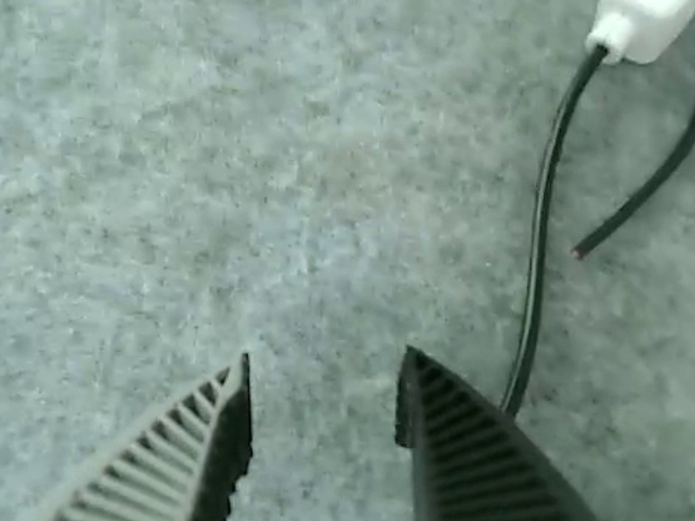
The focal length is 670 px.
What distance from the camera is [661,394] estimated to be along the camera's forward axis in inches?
6.03

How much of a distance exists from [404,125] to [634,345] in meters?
0.07

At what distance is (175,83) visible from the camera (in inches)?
6.51

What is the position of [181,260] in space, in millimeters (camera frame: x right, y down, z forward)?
(-39, 0, 156)

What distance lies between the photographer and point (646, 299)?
0.16m

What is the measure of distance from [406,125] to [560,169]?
3.8 cm

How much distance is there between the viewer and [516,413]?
14.9 cm

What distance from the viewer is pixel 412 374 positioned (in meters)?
0.12

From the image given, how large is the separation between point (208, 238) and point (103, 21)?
6.4 cm

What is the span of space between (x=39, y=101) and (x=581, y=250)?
0.443ft

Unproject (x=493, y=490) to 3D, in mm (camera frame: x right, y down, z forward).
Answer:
(19, 31, 92)

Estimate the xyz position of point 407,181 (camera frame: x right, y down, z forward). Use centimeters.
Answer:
(1.4, -1.9, 16.2)

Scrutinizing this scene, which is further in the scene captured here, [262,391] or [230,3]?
[230,3]

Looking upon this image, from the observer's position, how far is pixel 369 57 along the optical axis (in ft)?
0.55

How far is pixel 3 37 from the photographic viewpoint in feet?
0.55

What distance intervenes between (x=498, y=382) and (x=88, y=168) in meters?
0.11

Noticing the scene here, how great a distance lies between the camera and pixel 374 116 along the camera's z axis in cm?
16.5

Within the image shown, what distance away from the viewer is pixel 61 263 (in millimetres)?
155

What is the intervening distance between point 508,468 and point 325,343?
64mm
